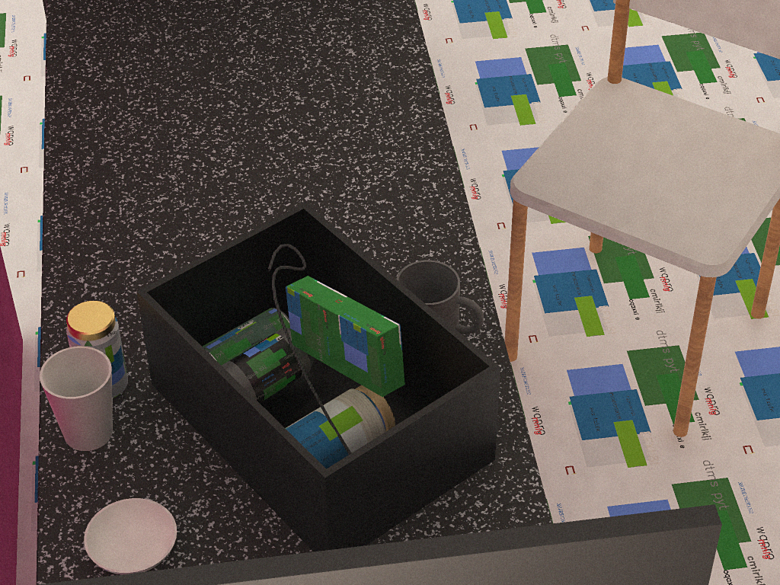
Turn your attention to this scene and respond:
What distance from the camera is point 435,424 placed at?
187.8 cm

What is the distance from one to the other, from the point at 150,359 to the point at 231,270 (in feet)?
0.504

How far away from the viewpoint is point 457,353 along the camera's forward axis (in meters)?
1.952

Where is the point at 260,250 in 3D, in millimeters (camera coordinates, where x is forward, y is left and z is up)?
(2095, 168, 54)

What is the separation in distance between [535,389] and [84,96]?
1158 millimetres

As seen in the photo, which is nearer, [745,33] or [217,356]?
[217,356]

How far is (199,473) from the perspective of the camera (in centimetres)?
201.0

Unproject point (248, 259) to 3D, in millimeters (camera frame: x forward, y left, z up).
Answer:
(2089, 182, 43)

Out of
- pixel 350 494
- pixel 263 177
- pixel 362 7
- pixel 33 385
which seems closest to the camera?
pixel 350 494

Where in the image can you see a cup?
[74, 380]

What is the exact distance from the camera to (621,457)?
3127mm

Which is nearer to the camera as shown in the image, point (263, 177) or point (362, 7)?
point (263, 177)

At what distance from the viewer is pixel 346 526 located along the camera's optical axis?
1875 mm

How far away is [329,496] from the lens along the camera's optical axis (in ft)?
5.952

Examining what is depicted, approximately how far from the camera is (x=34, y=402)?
323.9 cm

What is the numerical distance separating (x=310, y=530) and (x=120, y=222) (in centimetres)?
65.5

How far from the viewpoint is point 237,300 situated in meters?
2.121

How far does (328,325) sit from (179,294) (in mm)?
214
